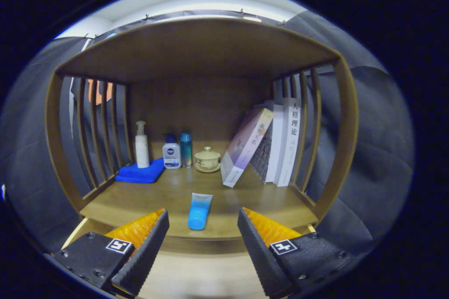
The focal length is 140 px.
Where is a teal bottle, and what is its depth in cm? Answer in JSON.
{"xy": [186, 149], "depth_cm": 47.1}
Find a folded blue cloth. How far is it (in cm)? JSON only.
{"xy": [141, 172], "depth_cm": 38.7}
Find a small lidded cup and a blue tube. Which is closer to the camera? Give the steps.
Small lidded cup: pixel (207, 159), depth ~ 42.6 cm
Blue tube: pixel (200, 211), depth ~ 22.8 cm
Depths: 22.8 < 42.6
Closer: blue tube
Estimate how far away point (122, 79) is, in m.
0.323
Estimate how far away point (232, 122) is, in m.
0.464
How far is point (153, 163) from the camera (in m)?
0.480
